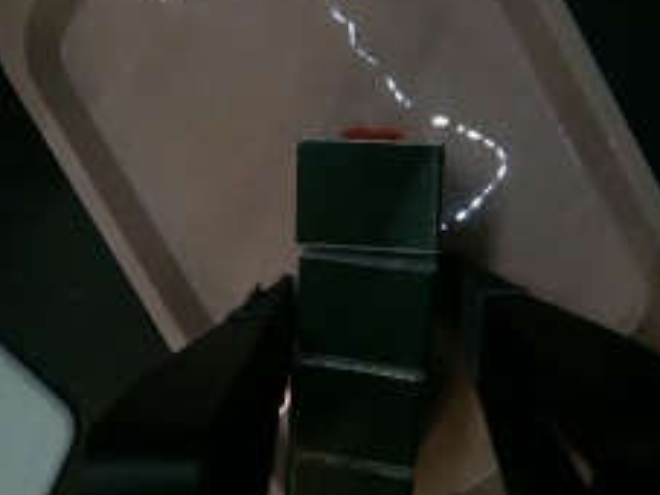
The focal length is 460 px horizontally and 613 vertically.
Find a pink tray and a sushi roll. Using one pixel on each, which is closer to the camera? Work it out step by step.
Pink tray: at (152, 39), depth ≈ 16.2 cm
Sushi roll: at (370, 388), depth ≈ 12.0 cm
Depths: 12.0 < 16.2
Closer: sushi roll
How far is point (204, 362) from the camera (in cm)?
9.2
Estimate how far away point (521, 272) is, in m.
0.16
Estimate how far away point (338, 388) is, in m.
0.12
